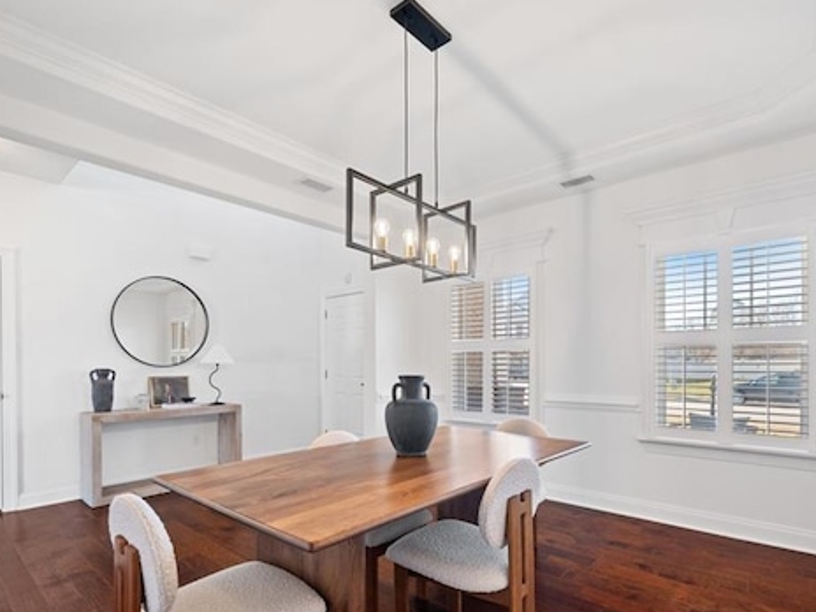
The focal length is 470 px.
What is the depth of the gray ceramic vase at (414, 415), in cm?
224.4
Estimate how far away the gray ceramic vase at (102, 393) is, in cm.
404.3
